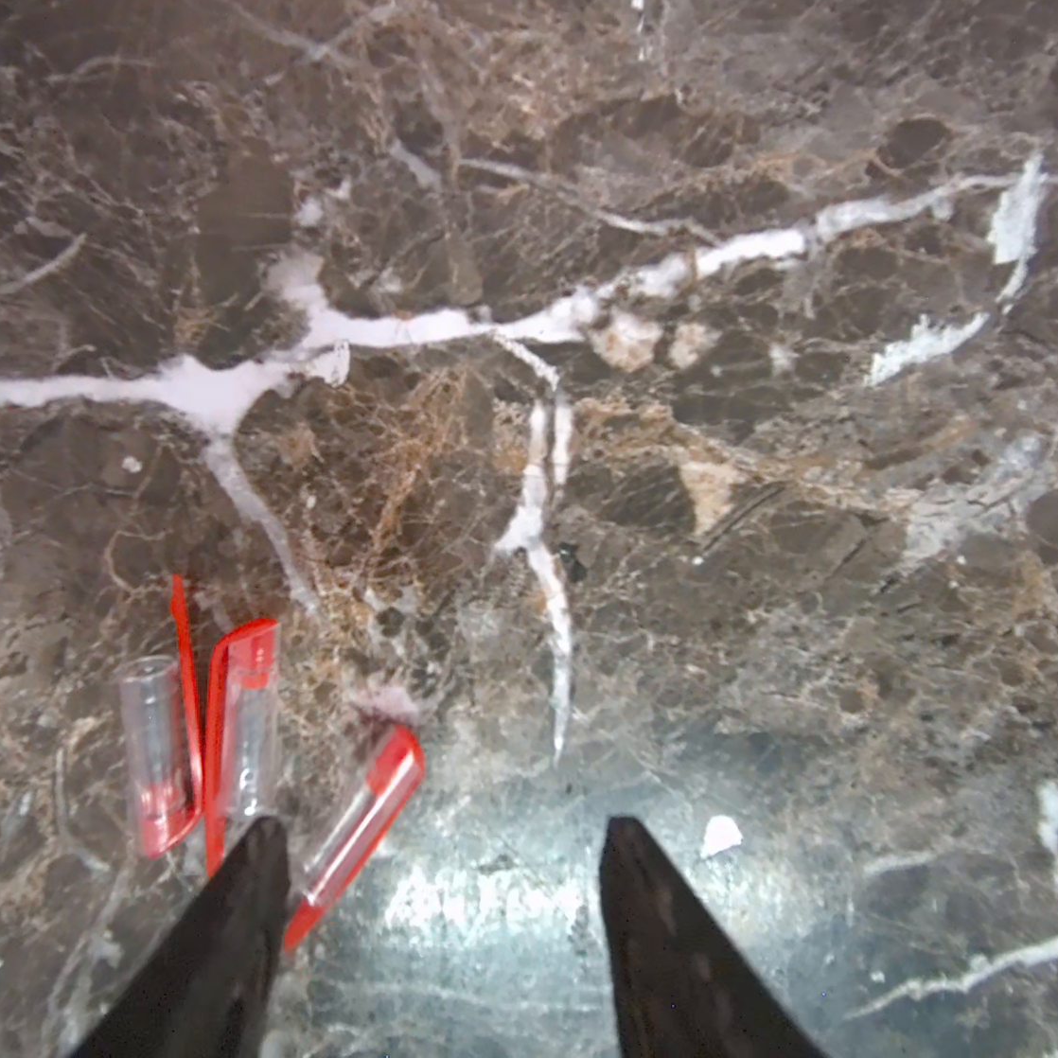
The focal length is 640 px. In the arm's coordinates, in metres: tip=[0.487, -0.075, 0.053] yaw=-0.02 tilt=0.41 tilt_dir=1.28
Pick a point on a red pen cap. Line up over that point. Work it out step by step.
Red pen cap: at (242, 673)
Spot straight below the gripper: (424, 726)
Error right in the picture ≈ -0.035 m
Error up in the picture ≈ 0.015 m
Picture right, in the arm's axes = (cos(yaw), sin(yaw)) = (cos(-0.02), sin(-0.02)) = (1.000, -0.020)
Picture up, in the arm's axes = (-sin(yaw), cos(yaw)) = (0.020, 1.000)
Move = error right × picture right + error up × picture up = -0.035 × (1.000, -0.020) + 0.015 × (0.020, 1.000) = (-0.035, 0.016) m
New position = tip + move = (0.487, -0.075) + (-0.035, 0.016) = (0.452, -0.059) m
Distance to move = √((-0.035)² + 0.016²) = 0.038 m
Lined up before moving (within 0.02 m)? 0.038 ≥ 0.02, so no
